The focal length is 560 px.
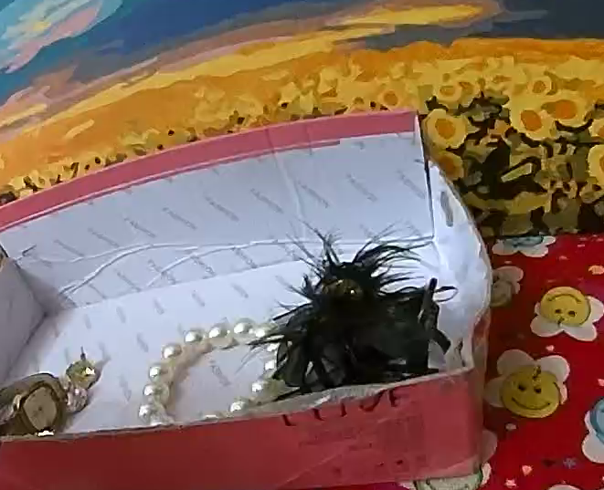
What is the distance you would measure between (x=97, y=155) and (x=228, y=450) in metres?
0.22

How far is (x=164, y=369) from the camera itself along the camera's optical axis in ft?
0.87

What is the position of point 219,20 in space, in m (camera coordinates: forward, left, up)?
(0.291, 0.044, 0.127)

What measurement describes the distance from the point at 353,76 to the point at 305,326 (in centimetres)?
14.8

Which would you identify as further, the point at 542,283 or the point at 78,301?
the point at 78,301

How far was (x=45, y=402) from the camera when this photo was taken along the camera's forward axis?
0.851ft

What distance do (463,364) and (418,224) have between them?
0.512 feet

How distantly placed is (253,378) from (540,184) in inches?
7.69

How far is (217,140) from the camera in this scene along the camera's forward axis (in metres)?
0.30

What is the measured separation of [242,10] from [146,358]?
19.7cm

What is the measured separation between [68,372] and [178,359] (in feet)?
0.23

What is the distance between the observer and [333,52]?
0.29m

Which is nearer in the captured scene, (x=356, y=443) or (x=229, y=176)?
(x=356, y=443)

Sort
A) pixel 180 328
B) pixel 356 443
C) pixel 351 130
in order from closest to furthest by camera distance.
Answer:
pixel 356 443
pixel 351 130
pixel 180 328

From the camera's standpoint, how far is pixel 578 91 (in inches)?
11.00

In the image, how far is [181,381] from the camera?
266 mm

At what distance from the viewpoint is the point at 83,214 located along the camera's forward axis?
331 mm

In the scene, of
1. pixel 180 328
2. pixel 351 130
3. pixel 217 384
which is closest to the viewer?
pixel 217 384

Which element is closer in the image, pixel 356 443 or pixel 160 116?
pixel 356 443

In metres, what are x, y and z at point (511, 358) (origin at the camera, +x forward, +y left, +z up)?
(0.233, -0.093, -0.047)

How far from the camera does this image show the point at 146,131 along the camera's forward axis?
32.2 centimetres

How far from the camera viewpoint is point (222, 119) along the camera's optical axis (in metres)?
0.32

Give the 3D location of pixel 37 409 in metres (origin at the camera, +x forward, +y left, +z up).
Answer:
(0.255, 0.136, -0.076)
